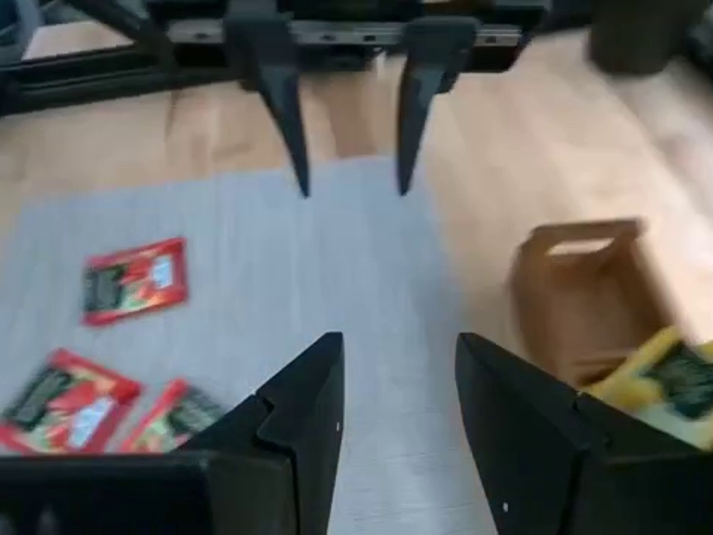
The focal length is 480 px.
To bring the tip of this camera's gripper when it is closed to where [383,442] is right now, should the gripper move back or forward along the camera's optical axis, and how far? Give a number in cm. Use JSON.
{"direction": "forward", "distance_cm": 18.4}

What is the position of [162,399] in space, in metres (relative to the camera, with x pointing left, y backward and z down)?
(0.126, -0.313, 0.086)

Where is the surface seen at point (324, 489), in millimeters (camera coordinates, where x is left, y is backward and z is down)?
(5, -79, 36)

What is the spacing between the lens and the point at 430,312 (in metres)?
0.344

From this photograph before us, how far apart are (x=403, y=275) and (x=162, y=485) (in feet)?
1.093

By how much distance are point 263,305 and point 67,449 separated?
151 millimetres

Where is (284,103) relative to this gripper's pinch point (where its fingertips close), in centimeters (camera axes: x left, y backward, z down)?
(4.4, -10.5, -9.2)

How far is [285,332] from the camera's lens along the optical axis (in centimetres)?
34.1

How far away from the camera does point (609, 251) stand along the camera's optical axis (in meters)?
0.315

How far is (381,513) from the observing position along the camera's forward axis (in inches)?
10.63

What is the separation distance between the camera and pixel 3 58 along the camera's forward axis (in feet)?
1.728

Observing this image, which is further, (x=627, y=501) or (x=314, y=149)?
(x=314, y=149)

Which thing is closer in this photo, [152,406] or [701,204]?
[152,406]

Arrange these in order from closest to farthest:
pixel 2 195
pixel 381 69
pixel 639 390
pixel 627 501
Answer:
pixel 627 501 < pixel 639 390 < pixel 2 195 < pixel 381 69

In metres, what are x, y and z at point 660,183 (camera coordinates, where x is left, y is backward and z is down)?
(-0.260, -0.404, -0.072)

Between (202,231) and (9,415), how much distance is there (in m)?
0.183

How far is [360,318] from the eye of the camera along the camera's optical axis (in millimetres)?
344

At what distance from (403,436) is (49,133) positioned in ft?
1.511

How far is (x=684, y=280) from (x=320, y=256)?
10.71 inches

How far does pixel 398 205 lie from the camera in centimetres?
40.5

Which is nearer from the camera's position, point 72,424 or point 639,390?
point 639,390

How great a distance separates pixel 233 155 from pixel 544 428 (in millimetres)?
432

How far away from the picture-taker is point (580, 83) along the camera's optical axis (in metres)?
0.490

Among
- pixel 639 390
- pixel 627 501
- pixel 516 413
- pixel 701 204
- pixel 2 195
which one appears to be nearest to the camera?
pixel 627 501

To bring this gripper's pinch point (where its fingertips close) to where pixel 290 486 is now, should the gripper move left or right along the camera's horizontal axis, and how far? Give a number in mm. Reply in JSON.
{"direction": "left", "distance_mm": 20}

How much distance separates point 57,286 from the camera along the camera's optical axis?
14.75 inches

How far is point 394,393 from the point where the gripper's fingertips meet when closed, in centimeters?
21.2
